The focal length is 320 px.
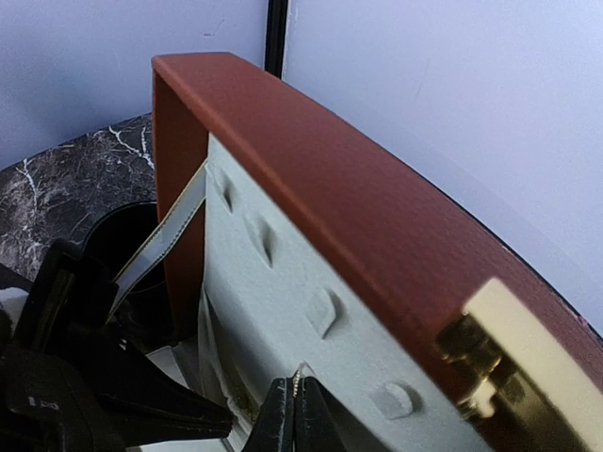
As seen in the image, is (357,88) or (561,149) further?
(357,88)

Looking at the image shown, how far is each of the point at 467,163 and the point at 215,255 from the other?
403 millimetres

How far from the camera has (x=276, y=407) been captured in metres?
0.07

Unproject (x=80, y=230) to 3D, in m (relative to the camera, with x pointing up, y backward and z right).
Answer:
(-0.004, -0.316, -0.243)

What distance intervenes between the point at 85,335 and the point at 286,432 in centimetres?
8.6

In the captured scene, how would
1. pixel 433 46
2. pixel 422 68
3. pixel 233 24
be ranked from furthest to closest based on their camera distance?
pixel 233 24 > pixel 422 68 > pixel 433 46

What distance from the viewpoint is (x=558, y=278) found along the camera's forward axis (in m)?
0.33

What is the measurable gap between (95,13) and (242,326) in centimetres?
54.9

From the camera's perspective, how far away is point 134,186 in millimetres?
374

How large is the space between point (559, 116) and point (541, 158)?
0.06 meters

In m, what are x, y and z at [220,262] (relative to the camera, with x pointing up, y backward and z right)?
(-0.014, -0.126, -0.029)

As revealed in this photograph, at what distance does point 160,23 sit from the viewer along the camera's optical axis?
1.509 ft

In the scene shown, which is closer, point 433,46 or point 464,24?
point 464,24

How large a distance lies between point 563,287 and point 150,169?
0.59 metres

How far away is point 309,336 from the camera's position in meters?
0.09

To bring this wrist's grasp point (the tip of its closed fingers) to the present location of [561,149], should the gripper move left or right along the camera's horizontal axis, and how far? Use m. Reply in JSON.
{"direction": "right", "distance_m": 0.319}

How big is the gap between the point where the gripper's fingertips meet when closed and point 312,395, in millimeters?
17

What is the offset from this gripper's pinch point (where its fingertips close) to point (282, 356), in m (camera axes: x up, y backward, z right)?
(0.008, -0.009, -0.004)

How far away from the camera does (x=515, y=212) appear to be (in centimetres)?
36.5

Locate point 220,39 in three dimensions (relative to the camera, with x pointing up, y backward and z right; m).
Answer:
(0.371, -0.555, -0.144)

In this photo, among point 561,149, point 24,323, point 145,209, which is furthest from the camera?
point 561,149

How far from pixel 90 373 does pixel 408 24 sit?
512 millimetres

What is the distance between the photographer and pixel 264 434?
2.47 inches

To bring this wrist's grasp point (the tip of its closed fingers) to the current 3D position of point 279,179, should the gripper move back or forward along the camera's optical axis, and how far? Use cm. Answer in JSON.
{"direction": "back", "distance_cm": 3.4}

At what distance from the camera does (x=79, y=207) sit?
1.117ft

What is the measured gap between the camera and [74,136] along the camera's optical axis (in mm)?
478

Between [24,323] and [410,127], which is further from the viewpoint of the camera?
[410,127]
